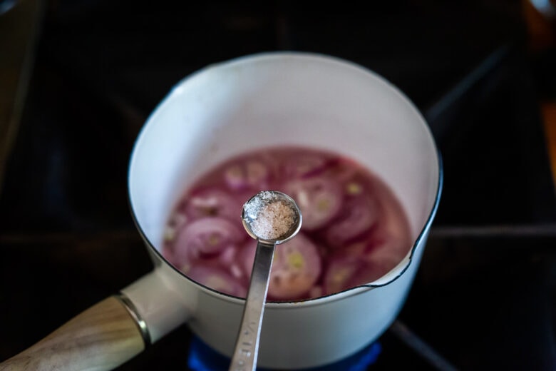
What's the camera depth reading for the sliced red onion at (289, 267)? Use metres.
Along the camera's viewing axis, the sliced red onion at (289, 267) is 0.552 m out.
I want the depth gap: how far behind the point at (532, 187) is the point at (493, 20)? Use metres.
Taking the point at (532, 187) as the reference, the point at (493, 20) is farther away by 0.117 m.
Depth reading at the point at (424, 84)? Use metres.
The estimated depth of the point at (424, 84) from the camera is 0.681 m.
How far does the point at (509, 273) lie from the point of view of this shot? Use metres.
From the viewpoint of this photo, the point at (509, 273) is 0.578 m away.
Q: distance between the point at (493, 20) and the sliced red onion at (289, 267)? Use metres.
As the crow flies, the point at (493, 20) to the sliced red onion at (289, 267) is 0.301 m.
